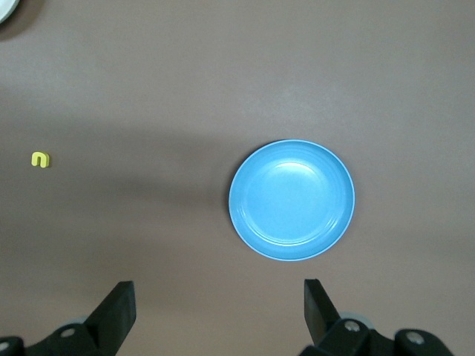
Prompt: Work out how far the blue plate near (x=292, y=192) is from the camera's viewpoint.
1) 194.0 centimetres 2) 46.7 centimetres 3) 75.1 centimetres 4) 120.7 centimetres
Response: 2

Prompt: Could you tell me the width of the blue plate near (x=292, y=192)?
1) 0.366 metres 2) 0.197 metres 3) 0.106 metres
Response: 2

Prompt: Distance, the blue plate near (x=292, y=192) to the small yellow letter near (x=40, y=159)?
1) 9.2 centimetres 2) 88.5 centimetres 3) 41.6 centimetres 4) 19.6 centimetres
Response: 3

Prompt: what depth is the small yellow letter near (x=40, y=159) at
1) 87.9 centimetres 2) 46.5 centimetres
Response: 2

